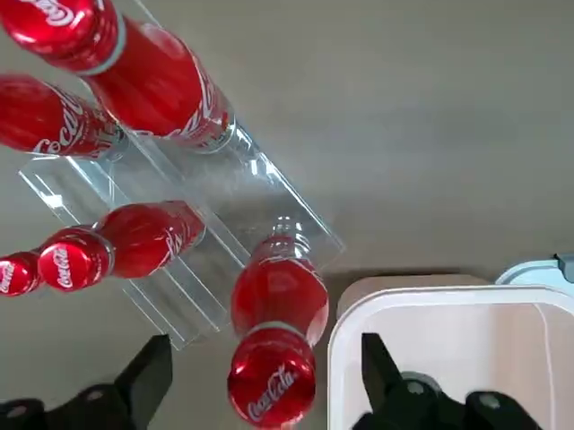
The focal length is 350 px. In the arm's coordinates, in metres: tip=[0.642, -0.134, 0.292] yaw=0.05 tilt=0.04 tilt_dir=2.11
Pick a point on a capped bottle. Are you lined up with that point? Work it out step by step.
Capped bottle: pixel (279, 359)
Spot straight below the gripper: (269, 337)
Offset right in the picture ≈ 0.007 m
Offset up in the picture ≈ 0.014 m, ignoring height (the point only appears below the landing spot because of the viewpoint)
Picture right, in the arm's axes = (cos(yaw), sin(yaw)) = (cos(0.05), sin(0.05)) = (0.999, 0.050)
Picture up, in the arm's axes = (-sin(yaw), cos(yaw)) = (-0.050, 0.999)
Move = offset right × picture right + offset up × picture up = 0.007 × (0.999, 0.050) + 0.014 × (-0.050, 0.999) = (0.006, 0.014) m
New position = tip + move = (0.642, -0.134) + (0.006, 0.014) = (0.648, -0.120) m
Distance to move = √(0.006² + 0.014²) = 0.015 m
Lined up (within 0.02 m)? 0.015 < 0.02, so yes
